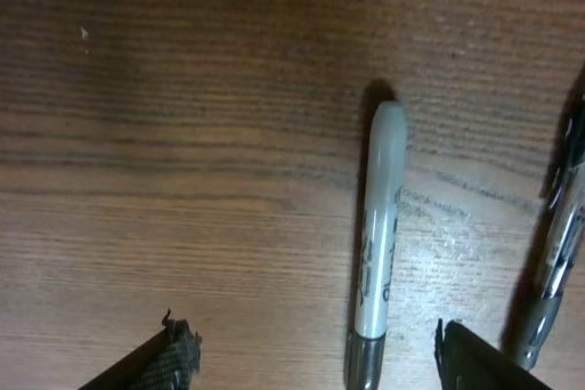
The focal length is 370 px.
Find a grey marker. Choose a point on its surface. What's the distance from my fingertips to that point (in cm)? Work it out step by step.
Where the fingertips would meet: pixel (317, 340), depth ≈ 9.5 cm
Grey marker: pixel (388, 132), depth ≈ 11.1 cm
Ahead = object depth − fingertip depth = 11.1 − 9.5 = 1.6 cm
Right of the fingertips ≈ 2.1 cm
Down from the fingertips ≈ -5.6 cm
Distance = √(ahead² + right² + down²) = √(1.6² + 2.1² + (-5.6)²) = 6.2 cm
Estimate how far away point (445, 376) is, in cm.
9.1
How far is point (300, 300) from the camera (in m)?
0.149
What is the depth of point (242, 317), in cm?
15.3
